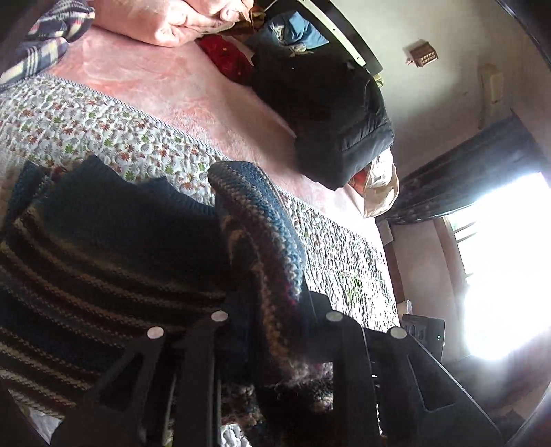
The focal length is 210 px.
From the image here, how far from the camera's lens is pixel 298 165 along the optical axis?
0.55 m

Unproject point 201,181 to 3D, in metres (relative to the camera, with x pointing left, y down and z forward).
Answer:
(0.111, -0.065, 0.294)

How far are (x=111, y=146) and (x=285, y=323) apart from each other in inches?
11.13

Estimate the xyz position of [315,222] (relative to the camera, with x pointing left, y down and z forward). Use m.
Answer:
(-0.091, -0.006, 0.485)

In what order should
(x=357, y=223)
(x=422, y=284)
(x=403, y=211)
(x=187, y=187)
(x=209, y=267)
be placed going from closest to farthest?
(x=209, y=267)
(x=187, y=187)
(x=357, y=223)
(x=422, y=284)
(x=403, y=211)

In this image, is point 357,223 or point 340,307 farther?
point 357,223

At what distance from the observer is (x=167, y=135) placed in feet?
0.89

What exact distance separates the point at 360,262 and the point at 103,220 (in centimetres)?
59.9

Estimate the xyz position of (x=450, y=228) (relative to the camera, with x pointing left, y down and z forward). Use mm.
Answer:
(-1944, 31, 1771)

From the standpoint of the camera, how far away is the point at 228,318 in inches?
3.13

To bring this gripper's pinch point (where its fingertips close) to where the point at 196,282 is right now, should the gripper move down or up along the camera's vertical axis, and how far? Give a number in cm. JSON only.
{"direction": "down", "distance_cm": 2.4}

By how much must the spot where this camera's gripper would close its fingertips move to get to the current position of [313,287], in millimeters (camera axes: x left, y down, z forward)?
(-70, 83, 254)

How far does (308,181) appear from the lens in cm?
54.8

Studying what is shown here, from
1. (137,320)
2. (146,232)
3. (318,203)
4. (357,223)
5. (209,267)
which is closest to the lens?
(137,320)

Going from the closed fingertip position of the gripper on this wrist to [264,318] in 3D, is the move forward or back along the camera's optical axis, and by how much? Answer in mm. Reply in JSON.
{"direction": "back", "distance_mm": 41}

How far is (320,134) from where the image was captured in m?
0.45

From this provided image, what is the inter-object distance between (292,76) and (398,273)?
2.24 m

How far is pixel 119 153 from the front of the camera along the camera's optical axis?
204mm

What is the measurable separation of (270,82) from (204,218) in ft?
1.74

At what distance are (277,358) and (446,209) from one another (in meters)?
2.53

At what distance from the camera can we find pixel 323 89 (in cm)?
53.6

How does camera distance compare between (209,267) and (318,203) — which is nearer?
(209,267)

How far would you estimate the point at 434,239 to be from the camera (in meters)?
1.86

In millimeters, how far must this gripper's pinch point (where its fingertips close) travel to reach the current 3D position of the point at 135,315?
132

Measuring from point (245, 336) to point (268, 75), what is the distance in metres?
0.70

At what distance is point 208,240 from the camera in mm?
240

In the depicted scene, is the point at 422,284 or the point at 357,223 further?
the point at 422,284
